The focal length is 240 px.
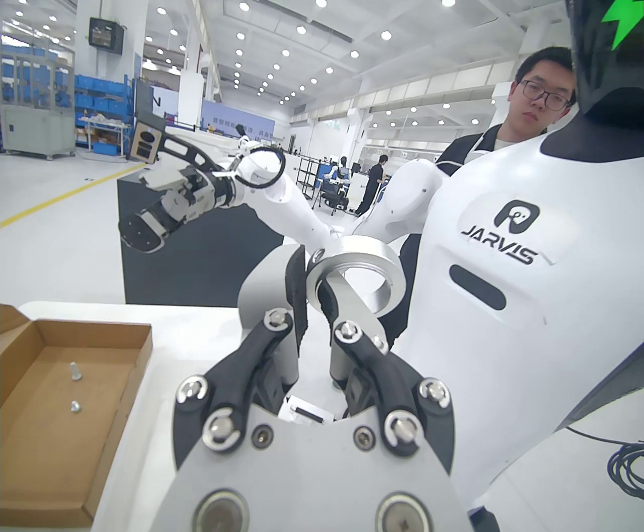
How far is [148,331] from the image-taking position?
19.33 inches

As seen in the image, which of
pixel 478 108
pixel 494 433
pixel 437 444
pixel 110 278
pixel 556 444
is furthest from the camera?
pixel 478 108

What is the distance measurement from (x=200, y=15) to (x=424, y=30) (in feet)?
16.050

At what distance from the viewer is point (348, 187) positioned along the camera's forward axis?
16.484 ft

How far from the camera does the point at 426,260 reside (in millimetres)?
320

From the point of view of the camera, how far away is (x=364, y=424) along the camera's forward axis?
0.209 feet

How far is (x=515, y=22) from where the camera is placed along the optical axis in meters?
3.441

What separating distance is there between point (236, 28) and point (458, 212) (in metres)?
8.266

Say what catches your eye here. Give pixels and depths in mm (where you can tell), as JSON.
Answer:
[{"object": "silver metal ring", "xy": [351, 254]}, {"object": "open cardboard box", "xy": [134, 369], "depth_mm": 405}, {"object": "white table", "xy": [175, 323], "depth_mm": 603}]

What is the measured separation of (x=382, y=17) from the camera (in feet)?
13.870

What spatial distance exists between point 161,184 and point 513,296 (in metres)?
0.370

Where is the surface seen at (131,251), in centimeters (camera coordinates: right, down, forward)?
(-85.5, -8.5, 109.6)

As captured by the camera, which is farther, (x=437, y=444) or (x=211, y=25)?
(x=211, y=25)

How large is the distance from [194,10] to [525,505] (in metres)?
8.501

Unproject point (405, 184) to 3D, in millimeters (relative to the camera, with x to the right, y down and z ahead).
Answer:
(167, -154, 433)

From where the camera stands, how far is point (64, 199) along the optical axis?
2708 millimetres

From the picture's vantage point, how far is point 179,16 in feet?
16.823

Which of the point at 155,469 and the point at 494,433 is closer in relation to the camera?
the point at 494,433
